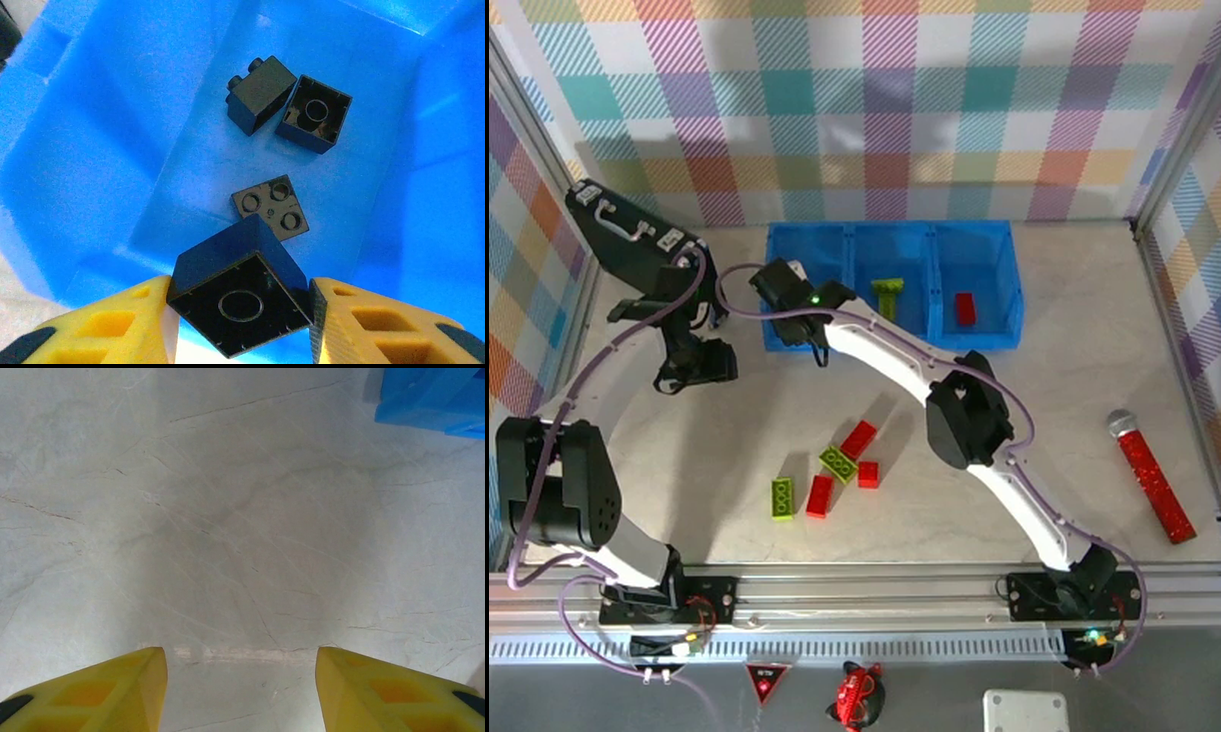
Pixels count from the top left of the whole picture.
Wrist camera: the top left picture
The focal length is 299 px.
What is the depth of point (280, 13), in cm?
19.9
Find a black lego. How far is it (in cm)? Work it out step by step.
Position in the image: (227, 277)
Opposite edges: (188, 322), (294, 261)
Span in pixels = sqrt((294 - 188)^2 + (322 - 261)^2) = 122 px
Actual span: about 3.6 cm
Depth = focal length * actual span / span in pixels = 299 * 3.6 / 122 = 8.8 cm
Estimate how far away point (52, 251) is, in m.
0.090
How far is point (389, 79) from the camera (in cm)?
19.8
